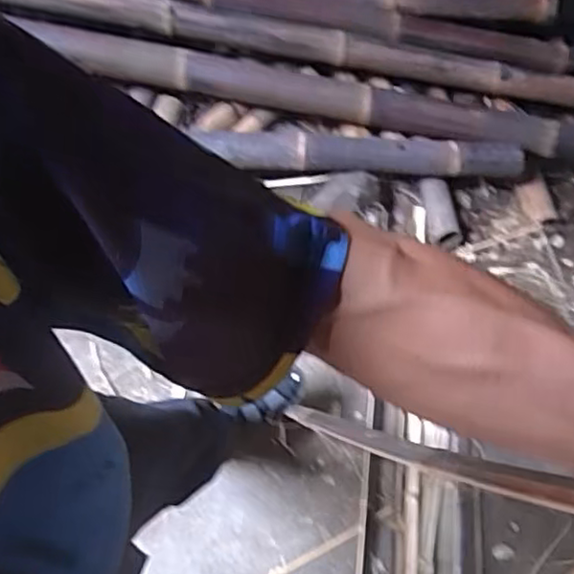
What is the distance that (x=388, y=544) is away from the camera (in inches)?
45.76

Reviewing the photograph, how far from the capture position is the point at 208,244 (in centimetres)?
22.1

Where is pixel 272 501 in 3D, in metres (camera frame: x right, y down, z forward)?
(-0.025, 0.412, 1.204)

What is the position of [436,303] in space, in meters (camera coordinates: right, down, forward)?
(0.060, 0.007, 0.256)

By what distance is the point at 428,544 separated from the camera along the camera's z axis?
115.3 centimetres

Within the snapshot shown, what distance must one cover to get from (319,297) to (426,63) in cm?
149.8

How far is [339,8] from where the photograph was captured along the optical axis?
64.32 inches

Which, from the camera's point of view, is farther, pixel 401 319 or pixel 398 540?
pixel 398 540

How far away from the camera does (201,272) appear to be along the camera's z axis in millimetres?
218

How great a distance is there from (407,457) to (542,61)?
1363 mm

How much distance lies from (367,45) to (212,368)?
1461mm

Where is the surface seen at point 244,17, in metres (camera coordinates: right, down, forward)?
(-0.092, -0.613, 1.560)

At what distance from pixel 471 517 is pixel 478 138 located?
847 mm

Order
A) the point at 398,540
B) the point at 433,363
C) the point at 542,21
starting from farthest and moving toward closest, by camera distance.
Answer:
the point at 542,21, the point at 398,540, the point at 433,363

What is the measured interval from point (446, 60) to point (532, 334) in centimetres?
152.8

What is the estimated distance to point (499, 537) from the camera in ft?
3.848

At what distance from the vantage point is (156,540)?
114.9 centimetres

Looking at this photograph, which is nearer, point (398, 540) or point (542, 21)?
point (398, 540)

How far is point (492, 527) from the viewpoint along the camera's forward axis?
3.879ft

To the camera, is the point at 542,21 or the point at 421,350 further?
the point at 542,21

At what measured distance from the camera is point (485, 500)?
3.942ft

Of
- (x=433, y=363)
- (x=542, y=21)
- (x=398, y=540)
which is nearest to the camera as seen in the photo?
(x=433, y=363)

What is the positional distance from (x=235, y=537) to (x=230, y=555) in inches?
1.31
